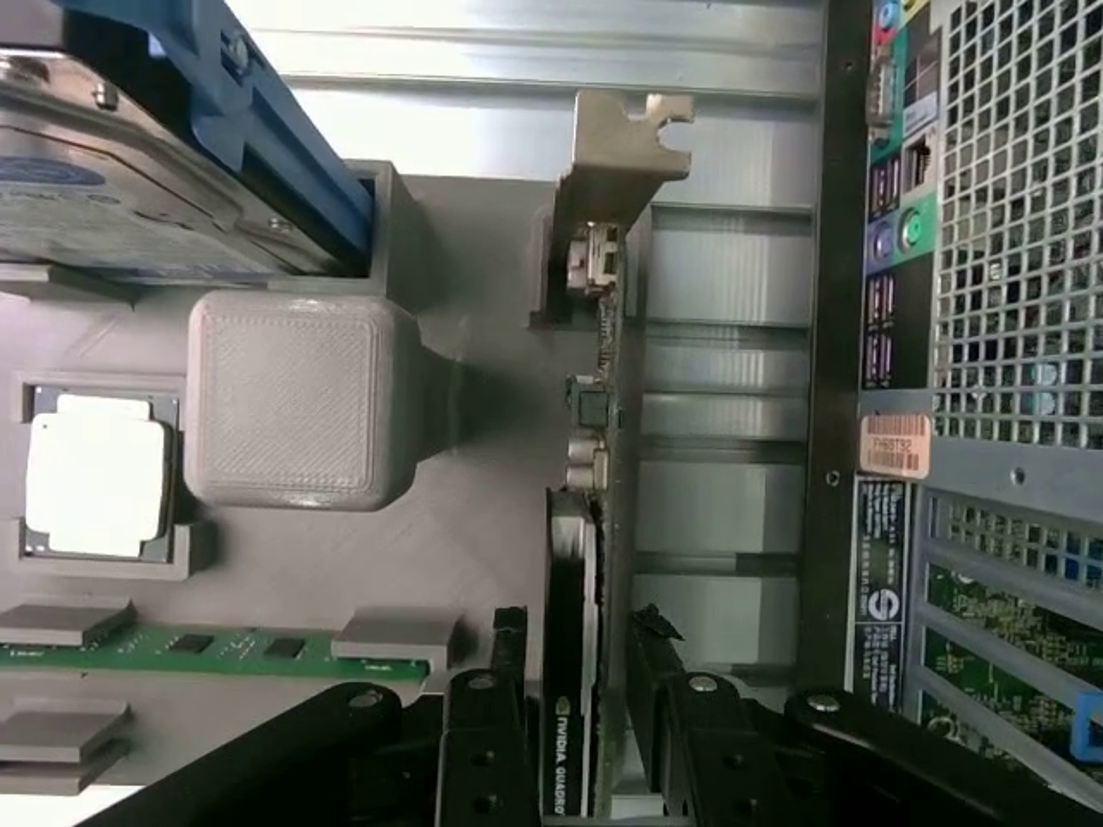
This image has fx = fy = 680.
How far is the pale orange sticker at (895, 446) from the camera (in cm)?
19.7
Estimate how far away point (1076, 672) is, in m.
0.22
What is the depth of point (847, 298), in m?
0.22
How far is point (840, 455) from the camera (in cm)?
22.0
